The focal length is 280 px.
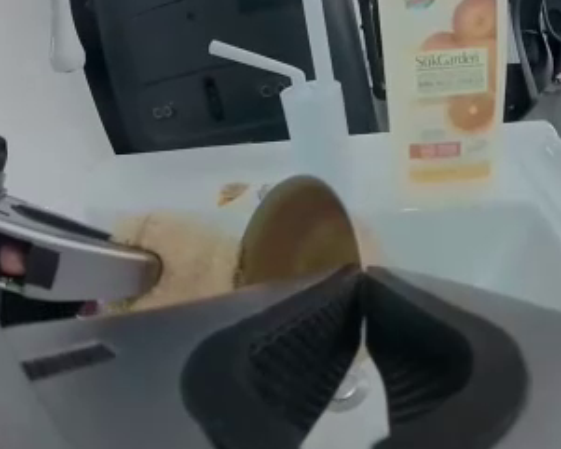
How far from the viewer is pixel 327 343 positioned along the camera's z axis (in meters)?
0.102

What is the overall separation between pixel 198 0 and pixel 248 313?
1.692ft

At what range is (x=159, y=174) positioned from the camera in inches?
16.60

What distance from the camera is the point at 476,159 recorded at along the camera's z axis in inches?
7.34

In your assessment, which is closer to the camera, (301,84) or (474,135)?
(474,135)

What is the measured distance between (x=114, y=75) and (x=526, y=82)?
97.1 centimetres

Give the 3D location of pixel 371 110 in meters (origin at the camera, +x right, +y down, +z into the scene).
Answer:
(0.183, -0.232, 0.529)

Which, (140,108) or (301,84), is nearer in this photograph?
(301,84)

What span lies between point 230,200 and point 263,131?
232 millimetres

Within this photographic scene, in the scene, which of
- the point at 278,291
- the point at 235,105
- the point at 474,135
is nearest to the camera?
the point at 278,291

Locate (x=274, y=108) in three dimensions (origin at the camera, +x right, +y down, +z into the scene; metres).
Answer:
(-0.017, -0.205, 0.490)

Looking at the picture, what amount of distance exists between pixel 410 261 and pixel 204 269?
186 mm

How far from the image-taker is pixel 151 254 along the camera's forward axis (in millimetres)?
178

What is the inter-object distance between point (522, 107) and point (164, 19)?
0.870m

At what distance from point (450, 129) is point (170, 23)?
1.647 ft

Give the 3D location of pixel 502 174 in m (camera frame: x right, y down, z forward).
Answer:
(0.209, -0.036, 0.213)

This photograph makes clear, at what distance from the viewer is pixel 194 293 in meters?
0.187

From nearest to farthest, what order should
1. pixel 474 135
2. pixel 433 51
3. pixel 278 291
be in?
pixel 278 291 < pixel 433 51 < pixel 474 135

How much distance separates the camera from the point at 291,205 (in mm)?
154

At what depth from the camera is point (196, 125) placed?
54.1 cm

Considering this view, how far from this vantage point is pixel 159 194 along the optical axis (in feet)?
1.279

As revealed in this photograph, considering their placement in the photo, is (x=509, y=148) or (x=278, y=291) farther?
(x=509, y=148)

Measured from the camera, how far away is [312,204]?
0.480 ft
